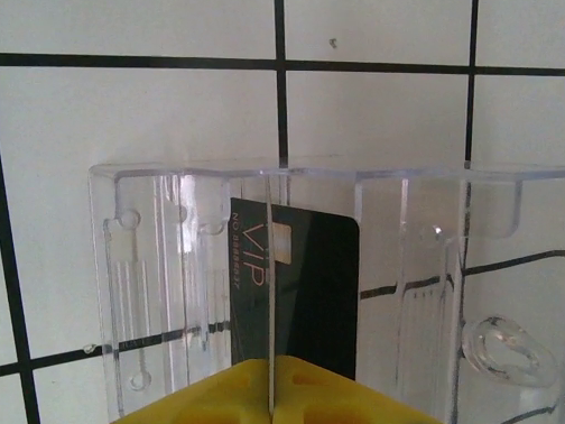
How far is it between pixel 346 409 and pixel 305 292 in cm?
4.7

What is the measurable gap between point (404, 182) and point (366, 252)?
0.119ft

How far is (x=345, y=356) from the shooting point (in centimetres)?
10.6

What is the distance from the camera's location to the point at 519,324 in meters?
0.256

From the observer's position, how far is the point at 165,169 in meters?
0.155

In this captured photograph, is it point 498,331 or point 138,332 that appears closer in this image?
point 138,332

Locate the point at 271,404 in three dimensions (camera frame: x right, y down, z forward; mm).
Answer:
(-2, 31, 70)

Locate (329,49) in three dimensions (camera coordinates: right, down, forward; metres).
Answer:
(0.018, -0.064, 0.177)

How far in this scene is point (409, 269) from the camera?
0.698 ft

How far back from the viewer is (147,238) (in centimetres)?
15.5

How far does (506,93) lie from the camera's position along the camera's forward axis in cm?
22.4

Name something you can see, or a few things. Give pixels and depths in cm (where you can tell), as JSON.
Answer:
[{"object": "clear tray", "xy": [528, 239]}, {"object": "credit cards", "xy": [304, 283], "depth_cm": 11.6}]

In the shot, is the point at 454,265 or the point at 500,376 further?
the point at 500,376

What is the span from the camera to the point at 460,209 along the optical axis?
0.221m

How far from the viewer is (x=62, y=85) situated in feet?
0.450

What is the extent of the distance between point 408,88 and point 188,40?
0.098 metres

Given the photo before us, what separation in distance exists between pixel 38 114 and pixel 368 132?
0.414ft

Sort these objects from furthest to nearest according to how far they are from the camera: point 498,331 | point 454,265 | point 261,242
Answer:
point 498,331 > point 454,265 > point 261,242
